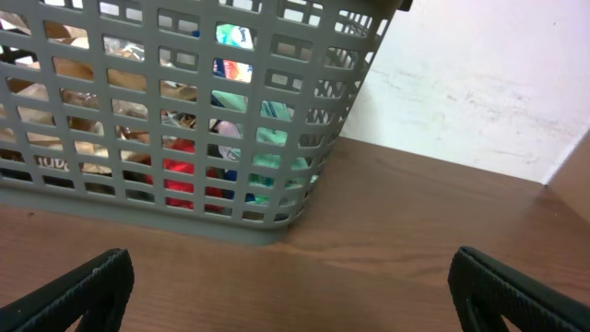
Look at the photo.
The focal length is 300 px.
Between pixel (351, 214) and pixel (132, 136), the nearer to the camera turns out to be pixel (132, 136).
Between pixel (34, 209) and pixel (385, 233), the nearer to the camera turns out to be pixel (34, 209).
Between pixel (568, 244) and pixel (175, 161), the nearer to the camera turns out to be pixel (175, 161).
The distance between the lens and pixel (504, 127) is 0.598 m.
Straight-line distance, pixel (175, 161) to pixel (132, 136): 0.040 m.
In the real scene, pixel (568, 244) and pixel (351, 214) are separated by 0.359 m, point to point.
